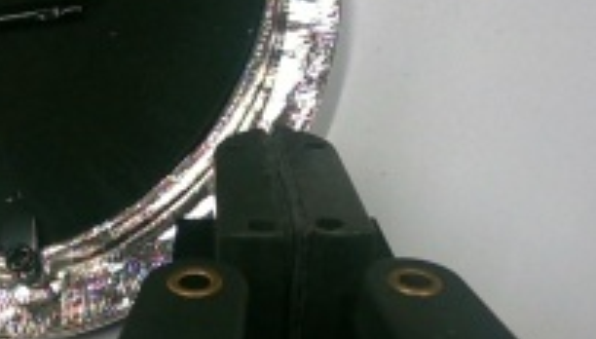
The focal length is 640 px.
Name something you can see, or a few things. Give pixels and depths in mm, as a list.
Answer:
- black back panel (30,83): 121 mm

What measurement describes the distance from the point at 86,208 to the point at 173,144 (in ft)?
0.06

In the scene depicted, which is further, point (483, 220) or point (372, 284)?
point (483, 220)

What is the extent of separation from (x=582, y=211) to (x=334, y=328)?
55mm

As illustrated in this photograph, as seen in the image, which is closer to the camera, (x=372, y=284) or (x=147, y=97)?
(x=372, y=284)

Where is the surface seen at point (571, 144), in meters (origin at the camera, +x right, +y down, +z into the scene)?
(0.048, -0.004, 0.120)

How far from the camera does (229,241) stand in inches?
3.16

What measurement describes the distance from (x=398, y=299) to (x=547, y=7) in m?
0.09

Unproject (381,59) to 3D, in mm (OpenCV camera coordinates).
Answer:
(16, -21, 130)

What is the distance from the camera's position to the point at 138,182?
110 millimetres

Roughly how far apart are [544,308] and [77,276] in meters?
0.08

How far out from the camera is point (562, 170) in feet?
0.39

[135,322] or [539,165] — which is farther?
[539,165]

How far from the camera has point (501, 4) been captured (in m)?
0.14

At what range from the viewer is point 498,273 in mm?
108

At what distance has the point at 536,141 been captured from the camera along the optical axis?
120 millimetres

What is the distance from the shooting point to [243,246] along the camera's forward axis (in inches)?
3.17

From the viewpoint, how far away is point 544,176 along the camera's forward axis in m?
0.12
